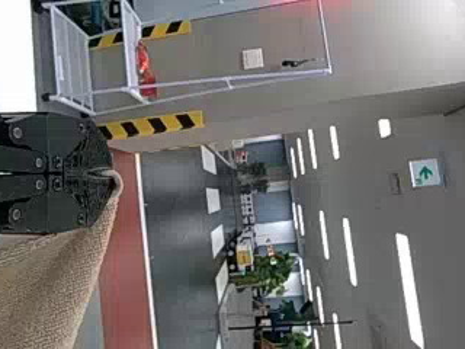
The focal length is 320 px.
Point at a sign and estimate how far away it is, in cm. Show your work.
Position in the image: (426, 176)
Opposite edges: (412, 174), (439, 171)
Apparent size = √((439 − 412)² + (174 − 171)²) = 27 px
Actual size ≈ 22.4 cm
Depth = focal length × actual size / apparent size = 320 × 22.4 / 27 = 265.5 cm
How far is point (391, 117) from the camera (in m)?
2.510
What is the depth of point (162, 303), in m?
3.238
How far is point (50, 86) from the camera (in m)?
1.763
